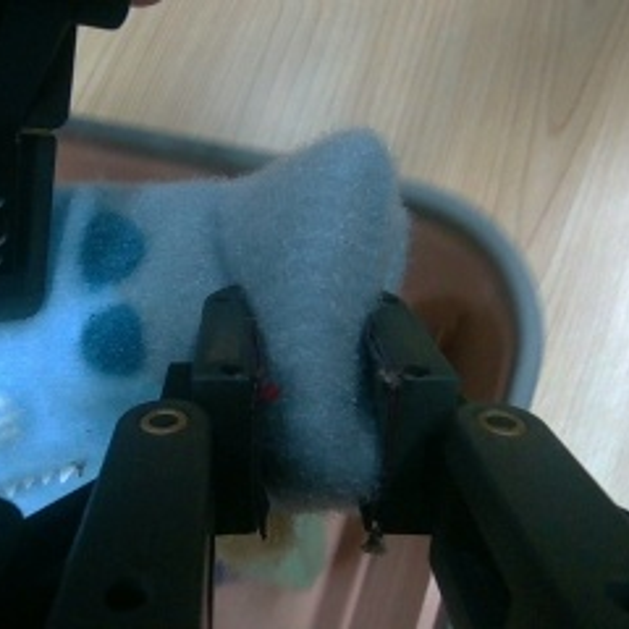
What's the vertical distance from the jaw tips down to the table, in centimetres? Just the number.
10.9

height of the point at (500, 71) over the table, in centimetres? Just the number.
0.0

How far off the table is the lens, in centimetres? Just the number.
21.9

